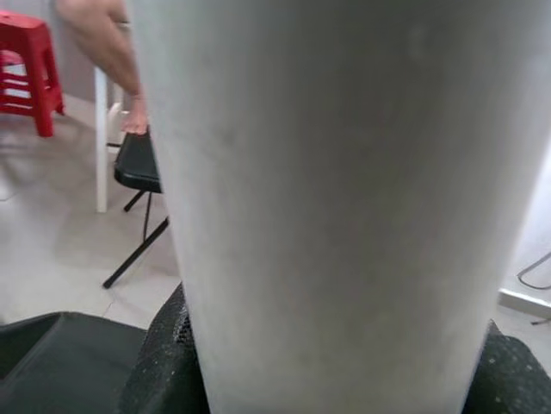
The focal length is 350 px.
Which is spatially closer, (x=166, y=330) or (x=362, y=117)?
(x=362, y=117)

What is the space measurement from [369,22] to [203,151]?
2.6cm

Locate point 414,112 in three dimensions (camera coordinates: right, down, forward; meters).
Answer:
(0.017, -0.011, 0.042)

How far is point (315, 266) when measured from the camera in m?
0.050

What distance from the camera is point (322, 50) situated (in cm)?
4.0

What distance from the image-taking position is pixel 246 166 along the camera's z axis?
4.7 cm

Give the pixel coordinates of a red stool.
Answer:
(30, 60)

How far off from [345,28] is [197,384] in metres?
0.060

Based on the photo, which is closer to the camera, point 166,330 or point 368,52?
point 368,52

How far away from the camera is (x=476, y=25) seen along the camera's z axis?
0.039 m

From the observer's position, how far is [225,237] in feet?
0.171

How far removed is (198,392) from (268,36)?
5.7cm

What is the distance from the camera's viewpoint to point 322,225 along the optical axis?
48mm

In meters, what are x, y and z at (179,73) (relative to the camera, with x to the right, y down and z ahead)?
(-0.013, -0.017, 0.046)

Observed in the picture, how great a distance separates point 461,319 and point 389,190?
28 mm

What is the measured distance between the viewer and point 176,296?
0.251 ft

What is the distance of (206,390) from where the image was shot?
0.206 feet
